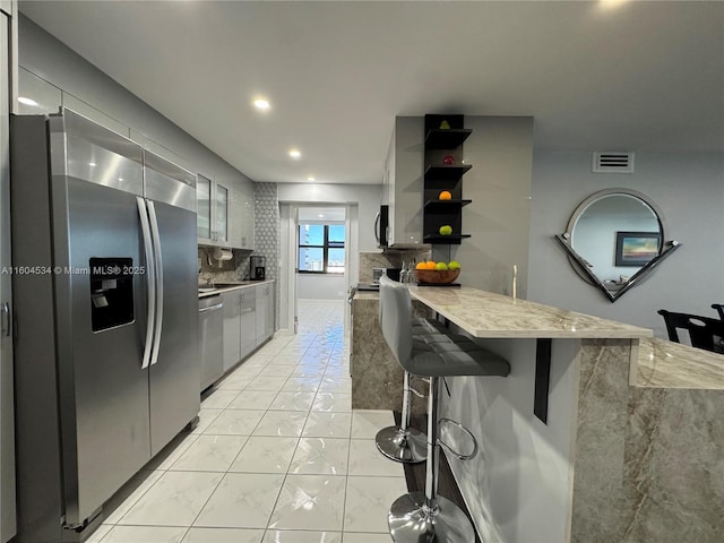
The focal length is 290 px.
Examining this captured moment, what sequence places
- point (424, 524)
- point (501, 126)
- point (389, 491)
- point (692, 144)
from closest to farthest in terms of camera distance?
point (424, 524) → point (389, 491) → point (501, 126) → point (692, 144)

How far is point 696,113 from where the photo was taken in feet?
7.95

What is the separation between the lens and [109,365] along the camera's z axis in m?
1.39

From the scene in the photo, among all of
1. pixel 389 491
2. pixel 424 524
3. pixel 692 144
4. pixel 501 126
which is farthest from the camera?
pixel 692 144

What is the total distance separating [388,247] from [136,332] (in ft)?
7.62

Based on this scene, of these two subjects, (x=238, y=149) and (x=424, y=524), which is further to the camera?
(x=238, y=149)

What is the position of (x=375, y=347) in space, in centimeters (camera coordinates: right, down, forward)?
(11, 64, 241)

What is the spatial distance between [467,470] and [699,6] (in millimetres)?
2584

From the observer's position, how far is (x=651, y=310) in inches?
129

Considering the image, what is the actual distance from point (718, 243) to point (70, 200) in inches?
222

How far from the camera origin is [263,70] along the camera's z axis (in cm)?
189

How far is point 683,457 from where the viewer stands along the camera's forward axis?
0.78 m

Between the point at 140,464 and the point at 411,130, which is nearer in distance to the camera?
the point at 140,464

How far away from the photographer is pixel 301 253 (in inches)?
362

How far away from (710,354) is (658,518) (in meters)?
0.68

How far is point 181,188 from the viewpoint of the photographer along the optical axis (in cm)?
193

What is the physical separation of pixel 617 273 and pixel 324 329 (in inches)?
171

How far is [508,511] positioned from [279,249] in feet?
14.2

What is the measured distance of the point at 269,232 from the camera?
4719 mm

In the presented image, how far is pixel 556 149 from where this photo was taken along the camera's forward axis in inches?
128

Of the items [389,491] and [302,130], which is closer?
[389,491]

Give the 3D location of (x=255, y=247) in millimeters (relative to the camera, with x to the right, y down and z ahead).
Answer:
(-1756, -400, 4723)

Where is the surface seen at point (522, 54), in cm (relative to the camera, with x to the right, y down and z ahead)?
(97, -131, 174)
